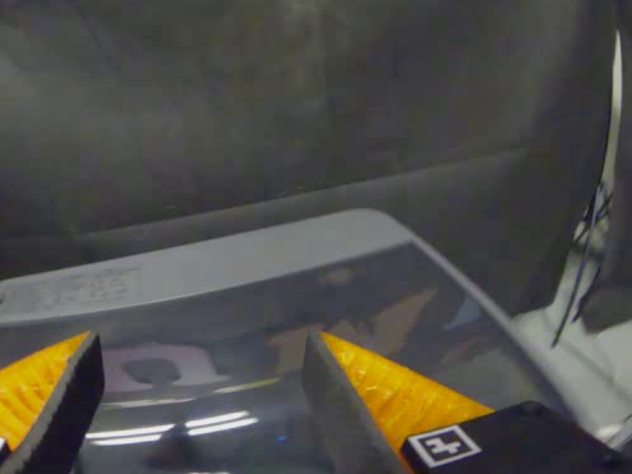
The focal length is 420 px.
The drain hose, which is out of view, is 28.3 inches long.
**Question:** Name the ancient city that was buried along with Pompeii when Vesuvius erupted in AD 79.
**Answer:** Herculaneum

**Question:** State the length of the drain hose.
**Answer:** The drain hose is 28.3 inches long.

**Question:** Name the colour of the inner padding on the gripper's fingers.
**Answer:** The padding is orange.

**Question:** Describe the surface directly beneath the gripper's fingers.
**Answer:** a dark, glossy, reflective lid

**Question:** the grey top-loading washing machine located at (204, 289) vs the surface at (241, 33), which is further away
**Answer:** The surface at (241, 33).

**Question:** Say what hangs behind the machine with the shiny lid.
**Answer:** a dark curtain-like sheet

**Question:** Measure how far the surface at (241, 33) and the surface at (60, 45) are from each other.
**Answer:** About 0.183 m.

